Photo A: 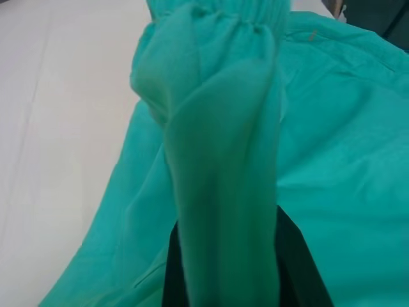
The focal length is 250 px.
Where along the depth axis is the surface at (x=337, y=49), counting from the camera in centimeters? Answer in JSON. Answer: {"answer_cm": 18.7}
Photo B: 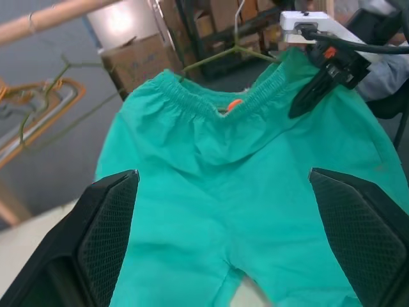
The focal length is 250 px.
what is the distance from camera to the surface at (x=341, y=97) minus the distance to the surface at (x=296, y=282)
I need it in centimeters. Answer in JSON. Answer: {"answer_cm": 4.9}
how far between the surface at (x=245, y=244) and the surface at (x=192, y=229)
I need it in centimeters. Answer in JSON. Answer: {"answer_cm": 6.7}
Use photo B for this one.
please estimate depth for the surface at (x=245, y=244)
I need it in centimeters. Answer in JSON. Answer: {"answer_cm": 28.5}
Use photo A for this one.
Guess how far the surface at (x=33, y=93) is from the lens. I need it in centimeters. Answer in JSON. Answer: {"answer_cm": 32.6}
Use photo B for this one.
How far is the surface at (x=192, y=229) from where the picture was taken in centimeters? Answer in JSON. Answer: {"answer_cm": 31.1}
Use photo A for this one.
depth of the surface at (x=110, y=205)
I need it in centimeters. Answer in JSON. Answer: {"answer_cm": 18.3}
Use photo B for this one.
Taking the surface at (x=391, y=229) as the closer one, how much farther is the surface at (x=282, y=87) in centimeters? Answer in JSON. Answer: {"answer_cm": 24.4}
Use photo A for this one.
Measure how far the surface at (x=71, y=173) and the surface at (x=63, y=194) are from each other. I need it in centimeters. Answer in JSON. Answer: {"answer_cm": 2.1}
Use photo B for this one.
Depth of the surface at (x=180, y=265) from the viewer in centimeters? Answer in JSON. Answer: {"answer_cm": 28.5}
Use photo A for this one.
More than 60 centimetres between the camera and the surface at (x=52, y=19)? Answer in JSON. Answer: {"answer": false}
